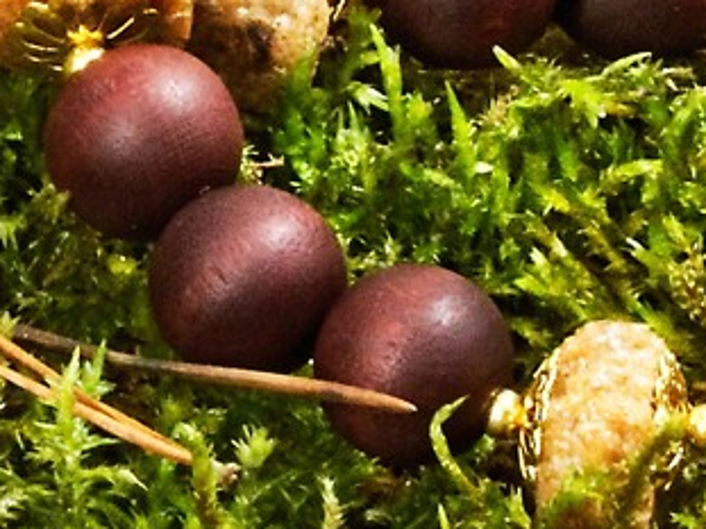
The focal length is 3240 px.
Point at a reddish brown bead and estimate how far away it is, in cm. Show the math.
Pixel: (414, 359)
Edge pixels: (373, 455), (450, 271)
Span in the image = sqrt((450 - 373)**2 + (455 - 271)**2) = 199 px
Real span ~ 1.2 cm
Depth = focal length * real span / span in the image = 3240 * 1.2 / 199 = 19.5 cm
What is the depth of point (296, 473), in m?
0.190
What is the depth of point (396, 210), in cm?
20.3
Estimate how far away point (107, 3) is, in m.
0.195
